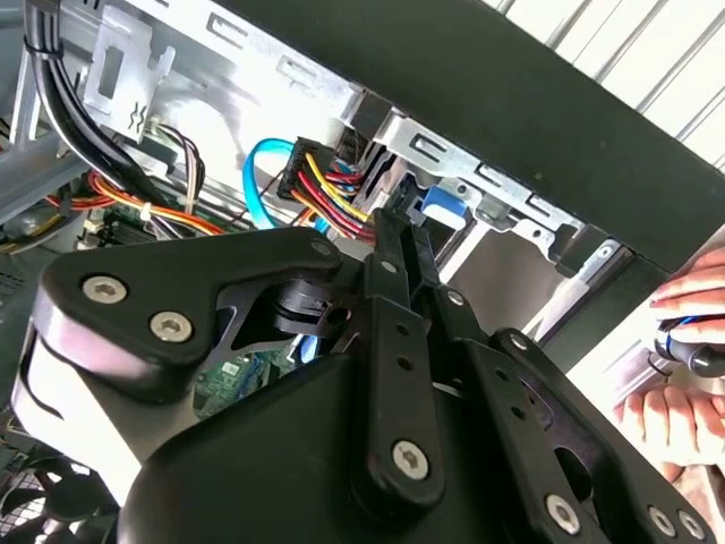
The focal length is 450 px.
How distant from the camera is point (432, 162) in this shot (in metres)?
0.147

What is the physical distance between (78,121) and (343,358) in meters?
0.169

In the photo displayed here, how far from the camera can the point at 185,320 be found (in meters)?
0.073

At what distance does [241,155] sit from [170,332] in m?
0.268

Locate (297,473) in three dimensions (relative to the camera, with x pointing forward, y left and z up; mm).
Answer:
(63, 9, -29)

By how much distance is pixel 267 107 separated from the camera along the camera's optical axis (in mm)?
297

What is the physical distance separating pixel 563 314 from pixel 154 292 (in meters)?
0.155

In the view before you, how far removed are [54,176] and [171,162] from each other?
79mm

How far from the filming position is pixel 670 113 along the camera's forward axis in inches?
11.91

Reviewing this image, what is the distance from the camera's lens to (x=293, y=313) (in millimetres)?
111

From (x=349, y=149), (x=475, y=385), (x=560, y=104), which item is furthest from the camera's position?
(x=349, y=149)

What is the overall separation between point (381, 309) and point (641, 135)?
10.5cm

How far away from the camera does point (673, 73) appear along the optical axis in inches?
11.32

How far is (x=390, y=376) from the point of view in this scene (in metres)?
0.078

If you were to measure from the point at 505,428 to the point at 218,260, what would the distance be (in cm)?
6.3

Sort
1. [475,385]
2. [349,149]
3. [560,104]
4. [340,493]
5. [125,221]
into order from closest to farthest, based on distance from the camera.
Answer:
[340,493]
[475,385]
[560,104]
[349,149]
[125,221]

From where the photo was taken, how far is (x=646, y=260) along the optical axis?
0.161 meters

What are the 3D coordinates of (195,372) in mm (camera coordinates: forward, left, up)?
(71, 26, -16)

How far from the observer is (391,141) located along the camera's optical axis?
0.143 metres

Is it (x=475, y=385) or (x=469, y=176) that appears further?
(x=469, y=176)

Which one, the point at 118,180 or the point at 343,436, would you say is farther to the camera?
the point at 118,180

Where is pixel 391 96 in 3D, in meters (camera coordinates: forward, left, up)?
(0.132, -0.009, 0.051)

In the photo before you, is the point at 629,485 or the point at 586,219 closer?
the point at 629,485
